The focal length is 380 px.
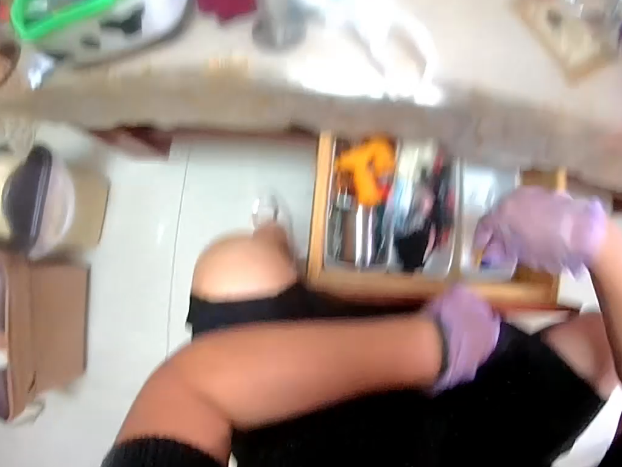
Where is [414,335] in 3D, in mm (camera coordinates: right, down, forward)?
(83, 82, 288)

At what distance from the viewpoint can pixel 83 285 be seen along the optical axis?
81.8 centimetres

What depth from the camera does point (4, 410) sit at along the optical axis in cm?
49.0

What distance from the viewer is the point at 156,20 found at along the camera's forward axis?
0.288 meters

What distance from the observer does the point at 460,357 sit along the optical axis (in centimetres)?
28.3

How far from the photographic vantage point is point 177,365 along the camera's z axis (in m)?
0.280

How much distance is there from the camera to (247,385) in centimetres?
27.3

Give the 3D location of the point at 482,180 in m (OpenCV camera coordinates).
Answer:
(0.294, -0.095, 0.600)

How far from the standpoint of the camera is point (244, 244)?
0.367 meters

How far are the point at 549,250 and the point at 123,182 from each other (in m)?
0.899

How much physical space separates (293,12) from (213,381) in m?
0.338

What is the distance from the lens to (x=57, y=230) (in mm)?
662

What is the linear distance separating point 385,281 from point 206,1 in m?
0.417

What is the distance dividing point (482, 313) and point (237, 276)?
0.236 m

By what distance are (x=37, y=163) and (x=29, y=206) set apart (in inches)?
3.22

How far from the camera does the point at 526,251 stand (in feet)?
0.990

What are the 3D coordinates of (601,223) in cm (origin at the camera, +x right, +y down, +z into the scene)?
(24.1, -1.3, 24.5)
